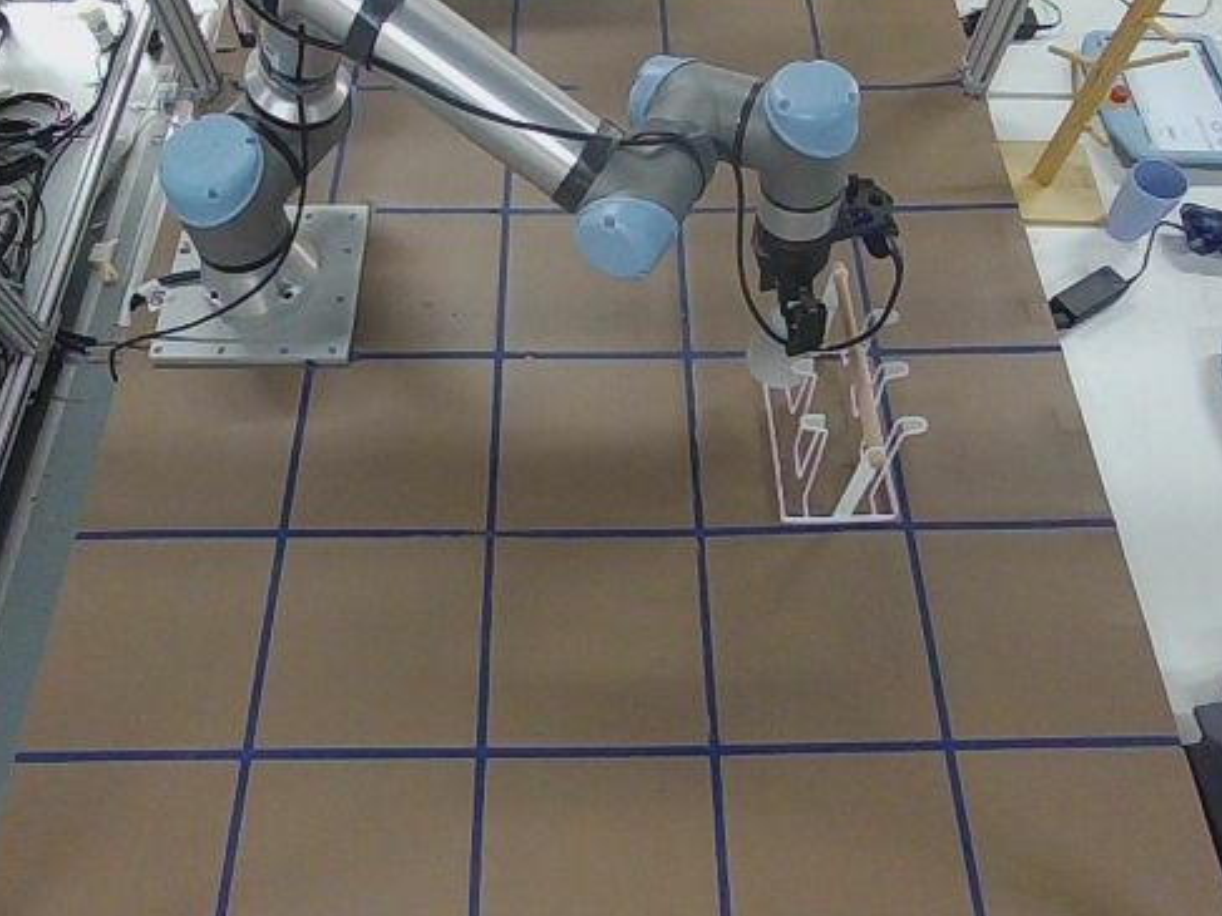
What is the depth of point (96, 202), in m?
2.222
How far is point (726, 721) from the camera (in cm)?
95.6
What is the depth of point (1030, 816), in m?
0.910
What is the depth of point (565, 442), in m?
1.118
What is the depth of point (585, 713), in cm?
96.3
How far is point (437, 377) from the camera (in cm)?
116.4
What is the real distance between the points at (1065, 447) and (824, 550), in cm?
33.0
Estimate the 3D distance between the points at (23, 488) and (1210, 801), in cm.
209.4
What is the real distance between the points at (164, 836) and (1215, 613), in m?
1.177
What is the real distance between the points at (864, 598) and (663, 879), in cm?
36.1
